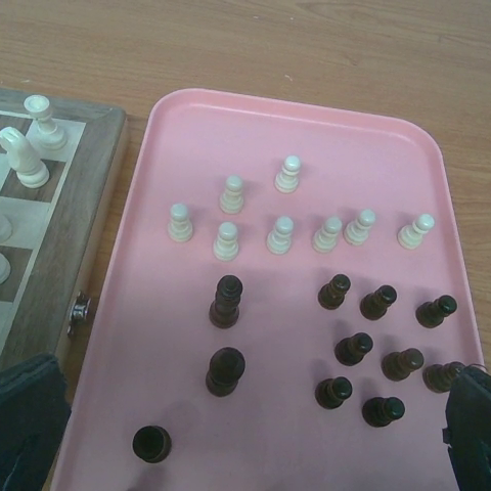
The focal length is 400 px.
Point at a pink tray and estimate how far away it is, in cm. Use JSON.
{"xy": [265, 437], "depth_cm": 20.7}
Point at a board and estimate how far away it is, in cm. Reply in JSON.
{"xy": [57, 219], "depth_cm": 22.7}
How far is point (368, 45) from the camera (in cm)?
38.2
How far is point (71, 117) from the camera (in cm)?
26.3
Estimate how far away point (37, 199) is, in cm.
23.1
